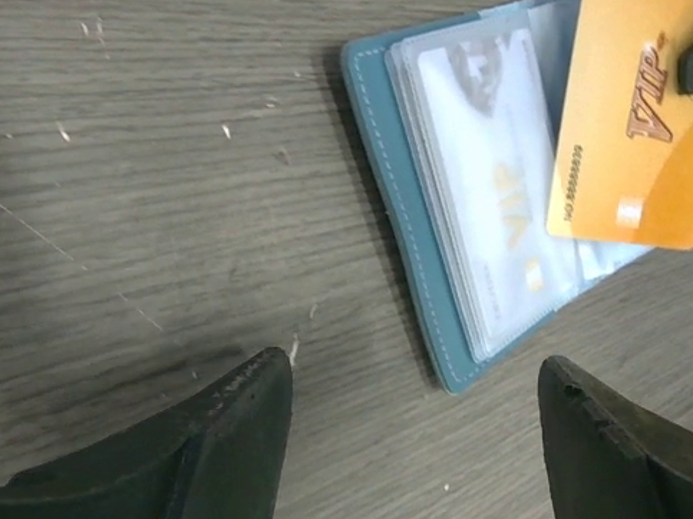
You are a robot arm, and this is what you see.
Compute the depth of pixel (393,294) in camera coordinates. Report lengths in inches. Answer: 7.1 inches
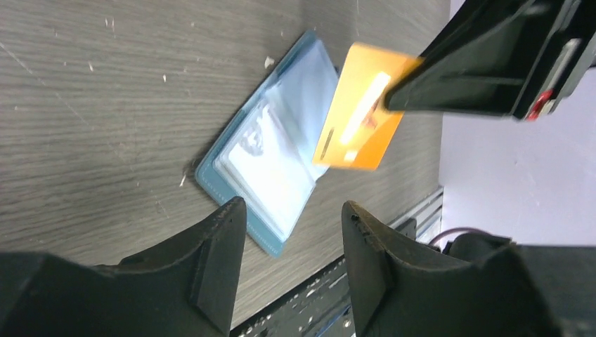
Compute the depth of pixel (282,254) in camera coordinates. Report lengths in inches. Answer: 10.1 inches
